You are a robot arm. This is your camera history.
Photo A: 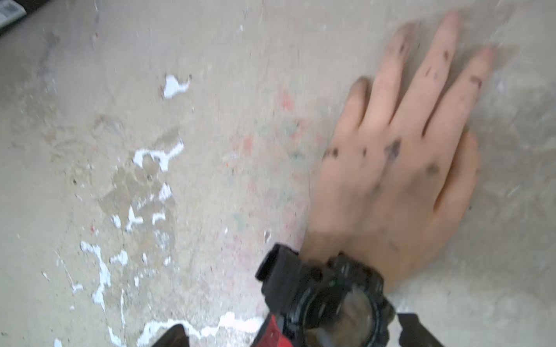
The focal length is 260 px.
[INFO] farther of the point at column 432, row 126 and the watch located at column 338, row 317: The point at column 432, row 126.
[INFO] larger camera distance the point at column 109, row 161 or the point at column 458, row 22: The point at column 109, row 161.
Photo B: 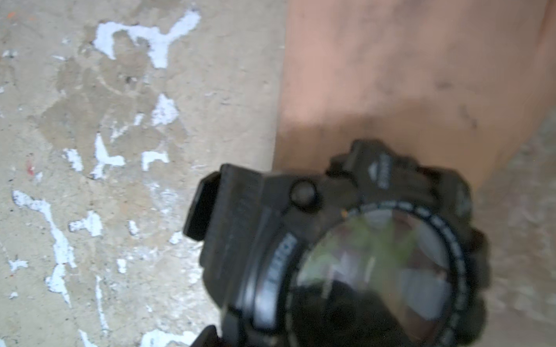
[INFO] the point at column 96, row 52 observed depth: 6 inches.
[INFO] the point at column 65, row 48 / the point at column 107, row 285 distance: 5 inches.
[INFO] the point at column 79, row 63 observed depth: 6 inches.
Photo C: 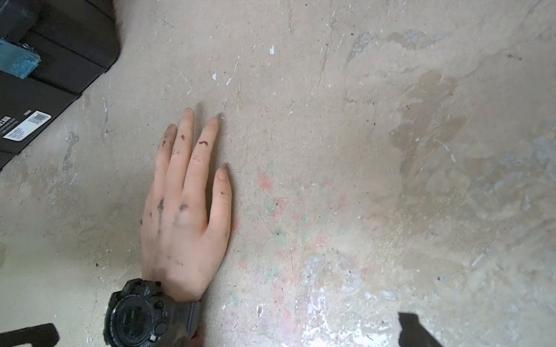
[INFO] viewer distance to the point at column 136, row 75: 14 inches.
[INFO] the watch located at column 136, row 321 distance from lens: 8 inches.
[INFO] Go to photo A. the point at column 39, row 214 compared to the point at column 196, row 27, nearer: The point at column 196, row 27.
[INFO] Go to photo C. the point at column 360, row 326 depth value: 7 inches.
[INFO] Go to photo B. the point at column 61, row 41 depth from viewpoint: 6 inches.
